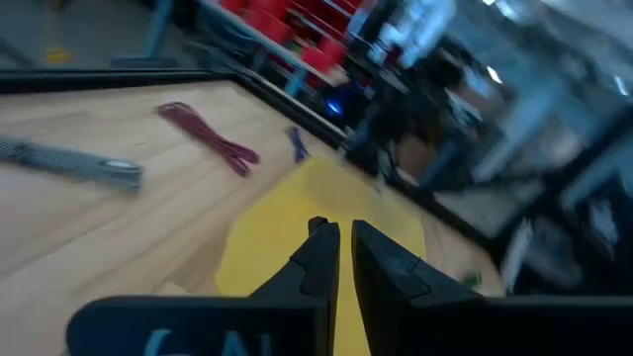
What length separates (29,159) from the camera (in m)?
0.27

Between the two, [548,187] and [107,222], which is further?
[548,187]

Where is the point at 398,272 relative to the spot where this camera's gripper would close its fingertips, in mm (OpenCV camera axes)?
(7, 1, -41)

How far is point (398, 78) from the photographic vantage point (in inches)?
21.34

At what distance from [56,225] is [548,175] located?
0.82 metres

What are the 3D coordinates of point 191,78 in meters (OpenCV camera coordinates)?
(-0.240, -0.193, 0.600)

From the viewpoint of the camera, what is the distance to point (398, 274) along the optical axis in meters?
0.07

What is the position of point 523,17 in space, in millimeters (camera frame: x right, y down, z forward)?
(1448, -1159, 2236)

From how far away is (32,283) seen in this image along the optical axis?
202 mm

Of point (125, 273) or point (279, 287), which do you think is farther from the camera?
point (125, 273)

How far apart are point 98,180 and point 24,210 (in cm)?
6.5

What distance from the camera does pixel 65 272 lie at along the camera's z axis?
0.715 feet

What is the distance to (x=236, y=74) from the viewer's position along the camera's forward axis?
750 mm

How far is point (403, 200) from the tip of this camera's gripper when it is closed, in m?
0.64

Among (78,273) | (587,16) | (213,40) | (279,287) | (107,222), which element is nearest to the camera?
(279,287)

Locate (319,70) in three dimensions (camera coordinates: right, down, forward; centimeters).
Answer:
(0.8, -77.2, 223.3)

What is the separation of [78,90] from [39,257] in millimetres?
258

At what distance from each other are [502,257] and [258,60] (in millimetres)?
3130

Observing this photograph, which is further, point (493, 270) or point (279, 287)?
point (493, 270)

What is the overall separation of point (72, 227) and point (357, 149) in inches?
22.67

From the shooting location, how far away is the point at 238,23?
2.12 metres

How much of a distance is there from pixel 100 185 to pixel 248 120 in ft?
1.13

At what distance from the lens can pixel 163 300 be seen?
36 millimetres

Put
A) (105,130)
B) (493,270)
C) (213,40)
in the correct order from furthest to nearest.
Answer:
(213,40)
(493,270)
(105,130)

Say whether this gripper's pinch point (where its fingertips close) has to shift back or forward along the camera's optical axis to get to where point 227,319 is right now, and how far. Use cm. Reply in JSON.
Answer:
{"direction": "back", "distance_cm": 7.6}

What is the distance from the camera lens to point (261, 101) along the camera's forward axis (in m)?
0.74

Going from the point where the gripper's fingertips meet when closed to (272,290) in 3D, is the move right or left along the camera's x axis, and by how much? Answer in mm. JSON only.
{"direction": "left", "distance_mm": 19}
